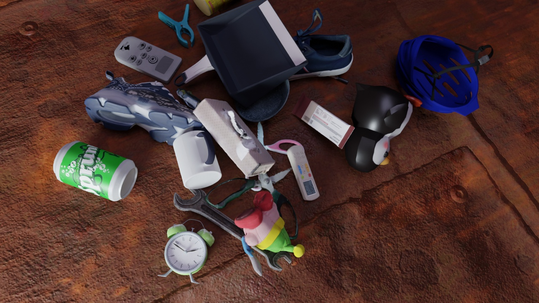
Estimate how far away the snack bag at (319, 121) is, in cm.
86.9
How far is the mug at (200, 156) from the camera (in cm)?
79.2
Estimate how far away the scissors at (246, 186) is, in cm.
81.1
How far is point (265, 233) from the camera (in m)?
0.699
